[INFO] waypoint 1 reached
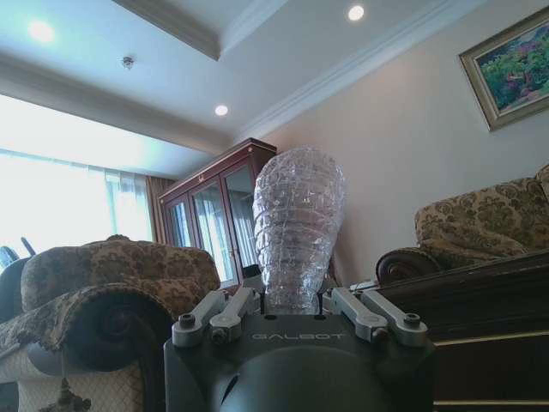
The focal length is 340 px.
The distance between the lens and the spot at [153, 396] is three feet.
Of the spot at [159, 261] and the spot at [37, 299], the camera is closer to the spot at [37, 299].
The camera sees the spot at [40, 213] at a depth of ten feet.
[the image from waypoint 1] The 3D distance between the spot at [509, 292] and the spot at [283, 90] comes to ten feet.
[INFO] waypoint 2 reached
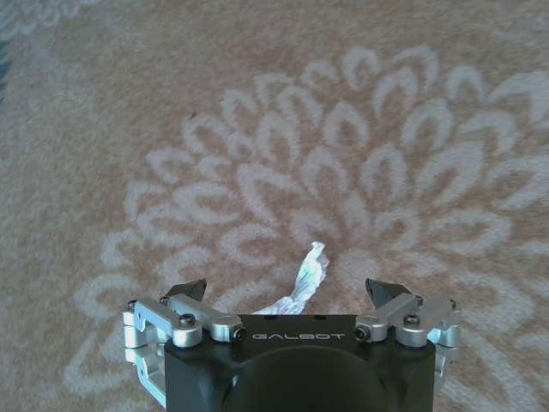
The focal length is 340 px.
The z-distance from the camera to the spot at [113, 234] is one foot.
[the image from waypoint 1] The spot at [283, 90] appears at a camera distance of eleven feet.
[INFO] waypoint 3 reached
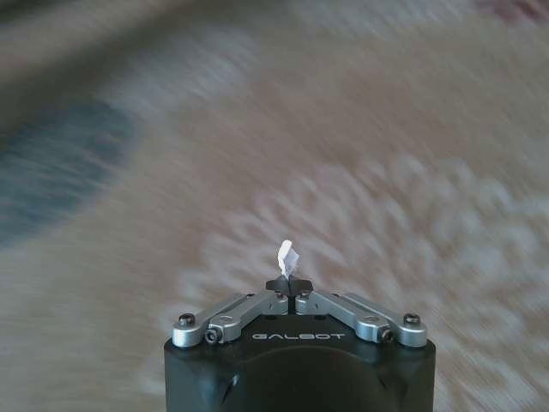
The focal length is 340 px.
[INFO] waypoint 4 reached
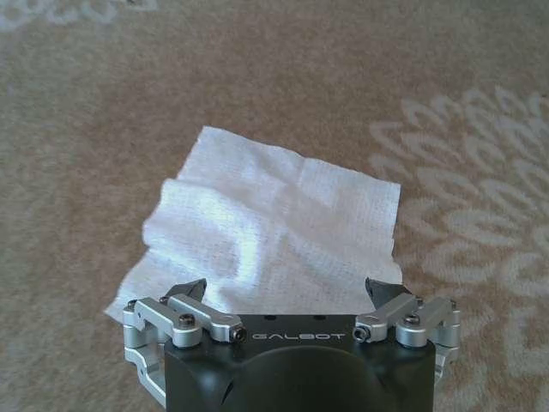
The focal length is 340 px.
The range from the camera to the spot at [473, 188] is one foot.
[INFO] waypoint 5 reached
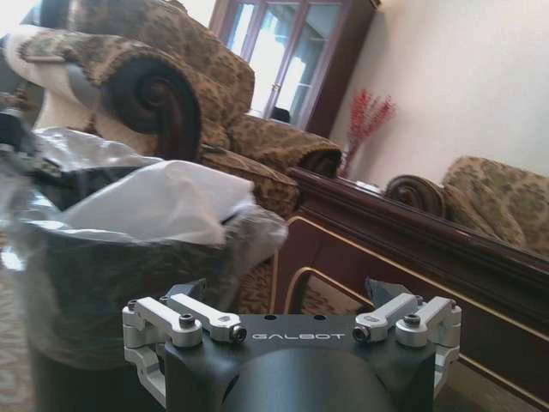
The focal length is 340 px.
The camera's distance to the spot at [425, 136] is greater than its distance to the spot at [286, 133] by three feet.
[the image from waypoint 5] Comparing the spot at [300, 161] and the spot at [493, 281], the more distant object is the spot at [300, 161].
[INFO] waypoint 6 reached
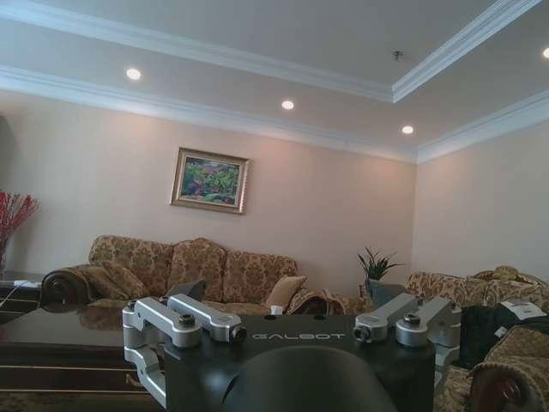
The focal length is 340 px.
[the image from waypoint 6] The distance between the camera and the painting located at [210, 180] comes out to twelve feet.
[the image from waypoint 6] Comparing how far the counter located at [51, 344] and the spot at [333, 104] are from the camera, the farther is the spot at [333, 104].
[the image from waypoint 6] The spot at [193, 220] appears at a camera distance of twelve feet.
